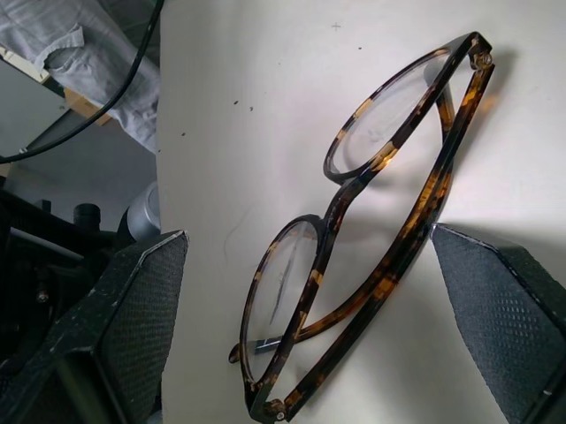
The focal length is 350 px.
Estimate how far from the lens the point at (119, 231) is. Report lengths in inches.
~15 in.
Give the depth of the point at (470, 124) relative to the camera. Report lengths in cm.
~11 cm.
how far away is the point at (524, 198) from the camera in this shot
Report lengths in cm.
~10 cm.
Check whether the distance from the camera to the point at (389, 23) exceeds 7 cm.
Yes.
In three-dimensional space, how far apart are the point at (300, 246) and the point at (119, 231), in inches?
~12 in.
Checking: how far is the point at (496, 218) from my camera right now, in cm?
~10 cm.
